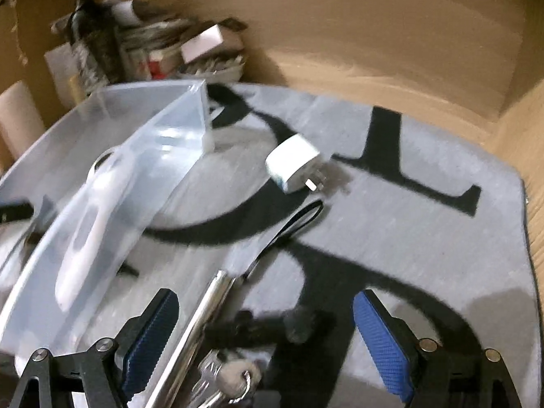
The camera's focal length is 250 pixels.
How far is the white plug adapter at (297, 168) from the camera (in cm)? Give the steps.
Physical size ≈ 4.8 cm
Opposite edges: (278, 145), (316, 190)
Size in pixels = sqrt((316 - 278)^2 + (190 - 145)^2) = 59 px
Depth = focal length * physical size / size in pixels = 250 * 4.8 / 59 = 20.3 cm
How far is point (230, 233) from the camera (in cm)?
18.8
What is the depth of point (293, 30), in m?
0.30
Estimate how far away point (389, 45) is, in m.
0.26
